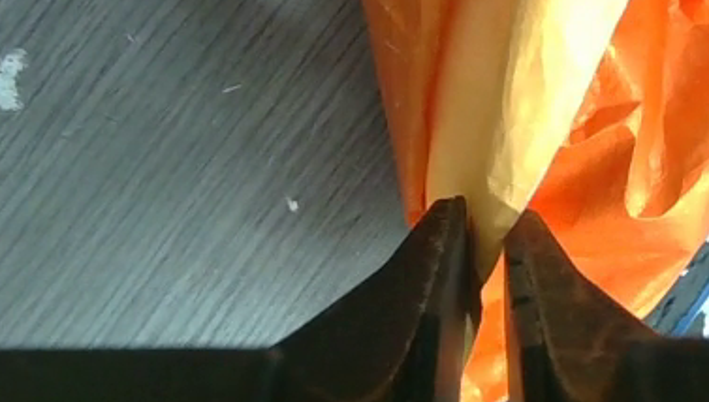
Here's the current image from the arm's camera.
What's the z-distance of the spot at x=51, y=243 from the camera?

15.6 cm

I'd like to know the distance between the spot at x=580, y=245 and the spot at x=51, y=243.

9.5 cm

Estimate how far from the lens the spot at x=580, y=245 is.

15.0 cm

